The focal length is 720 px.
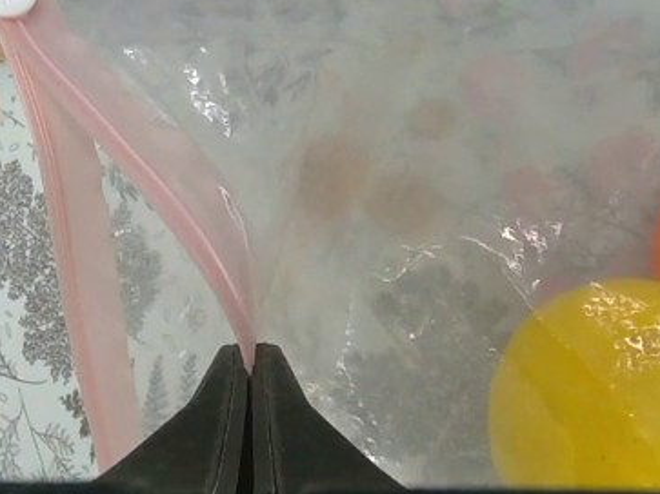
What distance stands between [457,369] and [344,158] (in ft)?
0.353

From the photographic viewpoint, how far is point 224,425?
96 mm

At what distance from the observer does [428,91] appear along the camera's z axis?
12.77 inches

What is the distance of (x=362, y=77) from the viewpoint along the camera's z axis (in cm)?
33.6

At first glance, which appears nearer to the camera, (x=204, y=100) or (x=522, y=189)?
(x=522, y=189)

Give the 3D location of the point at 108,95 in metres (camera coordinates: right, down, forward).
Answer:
(-0.048, -0.033, 0.152)

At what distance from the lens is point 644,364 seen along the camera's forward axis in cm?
22.0

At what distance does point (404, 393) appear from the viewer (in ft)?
1.029

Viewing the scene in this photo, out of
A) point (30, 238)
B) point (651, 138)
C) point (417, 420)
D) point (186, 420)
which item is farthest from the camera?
point (30, 238)

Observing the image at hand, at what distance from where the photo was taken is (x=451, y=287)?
1.022 feet

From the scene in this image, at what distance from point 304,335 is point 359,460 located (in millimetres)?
247

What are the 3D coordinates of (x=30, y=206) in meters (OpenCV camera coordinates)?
(-0.175, -0.024, 0.402)

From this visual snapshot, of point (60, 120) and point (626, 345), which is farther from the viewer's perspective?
point (626, 345)

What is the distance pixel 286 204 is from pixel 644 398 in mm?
182

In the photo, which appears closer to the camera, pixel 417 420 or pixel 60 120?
pixel 60 120

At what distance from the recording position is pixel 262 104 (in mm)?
352

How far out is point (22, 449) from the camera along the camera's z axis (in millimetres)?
386

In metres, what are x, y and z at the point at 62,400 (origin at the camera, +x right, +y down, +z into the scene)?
(-0.148, 0.085, 0.380)

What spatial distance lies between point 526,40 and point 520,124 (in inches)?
1.41

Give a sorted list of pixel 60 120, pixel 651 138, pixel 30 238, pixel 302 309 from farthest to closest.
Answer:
pixel 30 238
pixel 302 309
pixel 651 138
pixel 60 120

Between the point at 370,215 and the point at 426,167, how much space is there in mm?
32

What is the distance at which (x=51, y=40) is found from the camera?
5.83 inches
